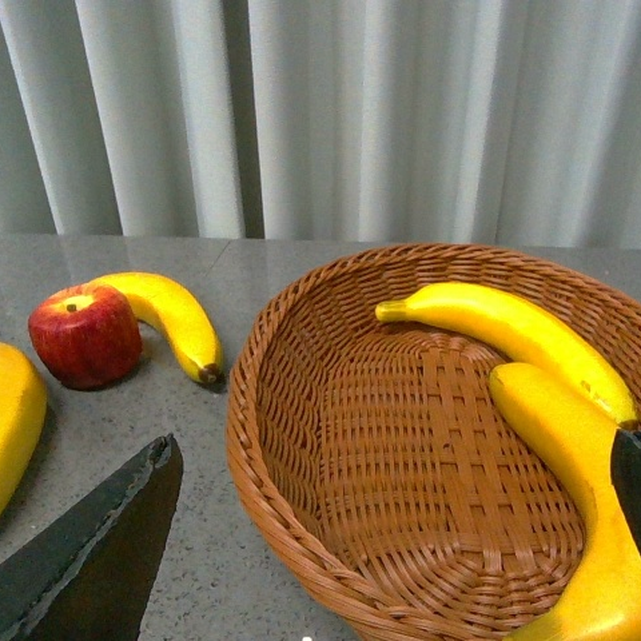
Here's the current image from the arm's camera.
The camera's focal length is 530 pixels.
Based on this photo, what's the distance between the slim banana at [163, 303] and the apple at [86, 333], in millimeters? 72 mm
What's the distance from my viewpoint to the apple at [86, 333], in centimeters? 34.8 cm
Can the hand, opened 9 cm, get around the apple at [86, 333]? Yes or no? yes
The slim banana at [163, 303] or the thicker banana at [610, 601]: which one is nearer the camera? the thicker banana
